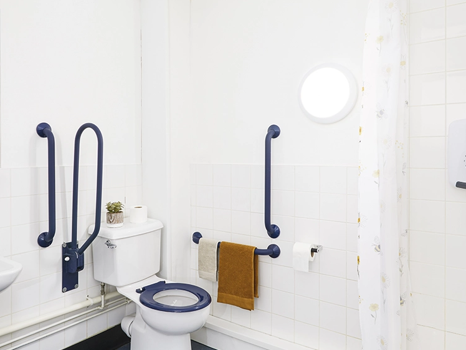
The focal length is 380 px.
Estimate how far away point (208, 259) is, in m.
2.44
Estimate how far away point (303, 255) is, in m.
2.07
